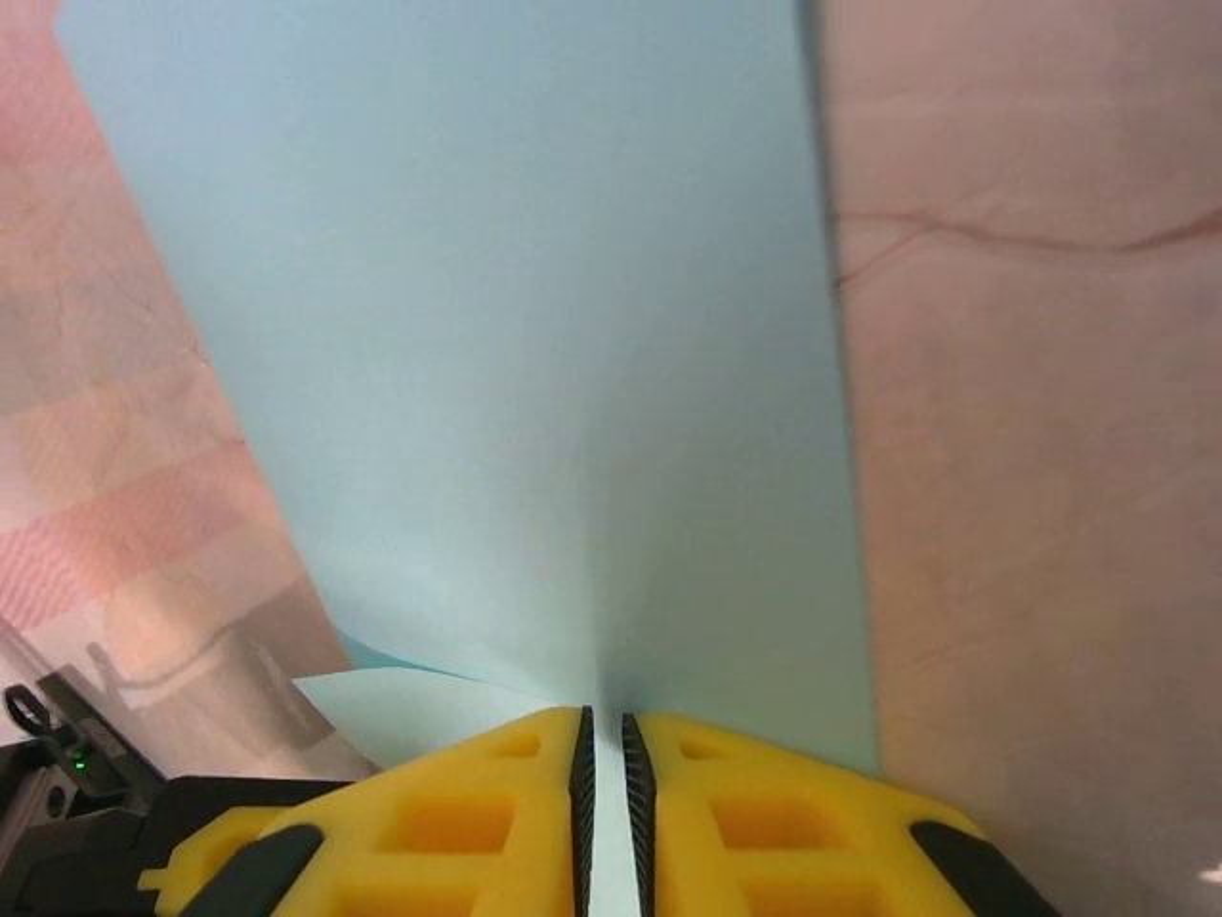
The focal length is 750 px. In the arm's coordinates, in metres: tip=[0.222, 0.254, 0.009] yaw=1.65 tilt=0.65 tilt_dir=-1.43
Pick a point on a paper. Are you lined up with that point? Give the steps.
Paper: pixel (554, 383)
Going straight down, the gripper lands at: (623, 734)
Gap right in the image ~ -0.007 m
Gap up in the image ~ 0.046 m
Image right, in the arm's axes = (cos(yaw), sin(yaw)) = (cos(1.65), sin(1.65)) = (-0.079, 0.997)
Image up, in the arm's axes = (-sin(yaw), cos(yaw)) = (-0.997, -0.079)
Move = gap right * image right + gap up * image up = -0.007 * (-0.079, 0.997) + 0.046 * (-0.997, -0.079) = (-0.045, -0.011) m
New position = tip + move = (0.222, 0.254) + (-0.045, -0.011) = (0.177, 0.243) m
Length of the move = sqrt((-0.045)**2 + (-0.011)**2) = 0.046 m
Lined up (within 0.02 m)? 0.046 >= 0.02, so no
